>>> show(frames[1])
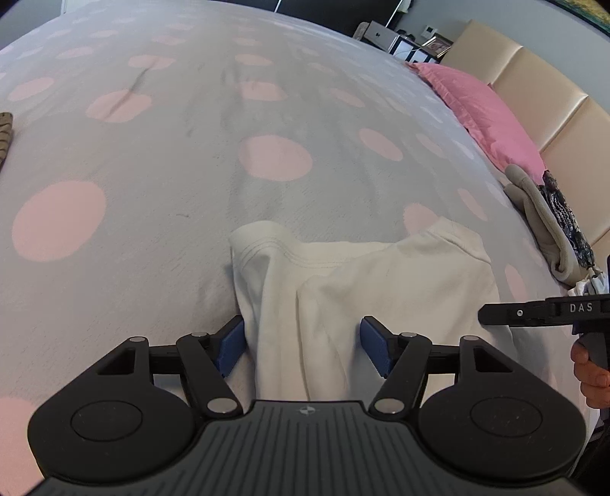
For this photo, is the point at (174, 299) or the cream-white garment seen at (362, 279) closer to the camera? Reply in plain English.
The point at (174, 299) is nearer the lens.

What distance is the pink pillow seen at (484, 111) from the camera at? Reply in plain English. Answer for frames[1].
Depth: 784 mm.

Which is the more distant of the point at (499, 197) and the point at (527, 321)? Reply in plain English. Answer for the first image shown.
Looks like the point at (499, 197).

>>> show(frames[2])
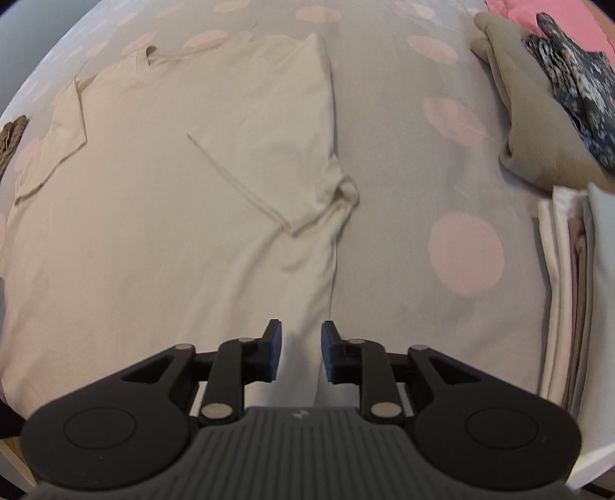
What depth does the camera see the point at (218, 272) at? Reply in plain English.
216 mm.

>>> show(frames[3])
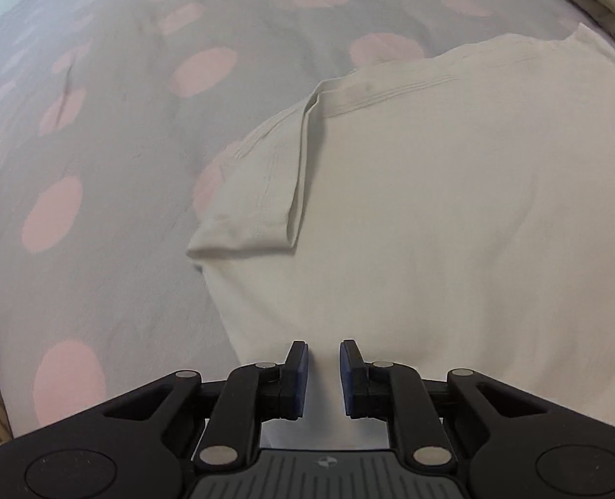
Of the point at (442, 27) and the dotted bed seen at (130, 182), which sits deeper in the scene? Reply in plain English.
It's the point at (442, 27).

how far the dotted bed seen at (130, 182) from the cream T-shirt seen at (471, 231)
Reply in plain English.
My estimate is 247 mm.

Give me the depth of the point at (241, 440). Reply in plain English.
The camera is 64 mm from the point at (241, 440).

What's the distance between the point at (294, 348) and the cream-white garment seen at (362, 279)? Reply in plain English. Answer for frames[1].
They're about 65 mm apart.

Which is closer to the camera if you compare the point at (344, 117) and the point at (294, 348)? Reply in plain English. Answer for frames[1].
The point at (294, 348) is closest.

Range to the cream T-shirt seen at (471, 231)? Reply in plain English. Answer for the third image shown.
About 208 mm.

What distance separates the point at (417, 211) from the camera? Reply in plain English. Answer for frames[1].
292 mm from the camera.

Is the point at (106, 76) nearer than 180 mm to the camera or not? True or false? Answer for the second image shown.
False.

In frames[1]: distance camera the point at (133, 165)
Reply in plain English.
About 178 mm from the camera.

